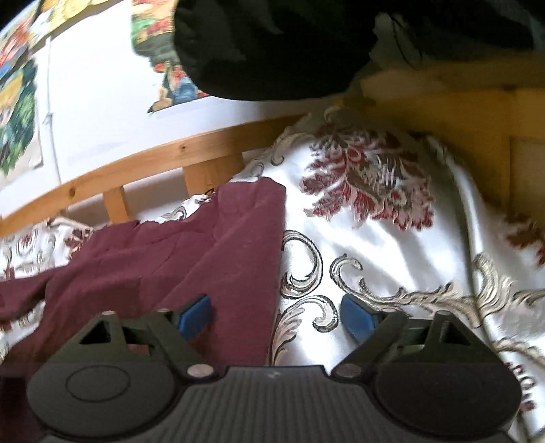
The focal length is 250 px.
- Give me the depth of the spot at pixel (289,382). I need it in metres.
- The depth is 0.052m.
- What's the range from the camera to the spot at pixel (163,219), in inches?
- Roughly 17.2in from the viewpoint.
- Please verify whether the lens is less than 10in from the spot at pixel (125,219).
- No.
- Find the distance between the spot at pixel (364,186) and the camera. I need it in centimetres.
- 24.2cm.
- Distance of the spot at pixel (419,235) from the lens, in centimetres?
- 19.5cm or so.
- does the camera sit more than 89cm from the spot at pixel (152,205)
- No.
